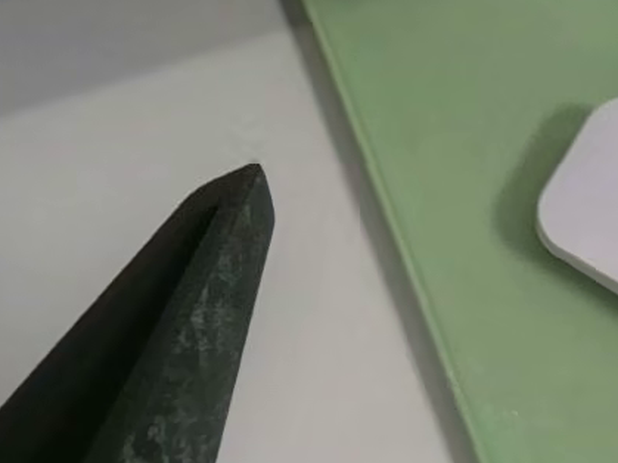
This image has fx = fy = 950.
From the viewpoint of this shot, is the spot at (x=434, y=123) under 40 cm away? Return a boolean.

true

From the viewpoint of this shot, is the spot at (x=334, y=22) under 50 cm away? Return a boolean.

true

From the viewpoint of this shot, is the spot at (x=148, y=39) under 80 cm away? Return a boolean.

true

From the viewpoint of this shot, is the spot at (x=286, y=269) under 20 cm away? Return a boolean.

false

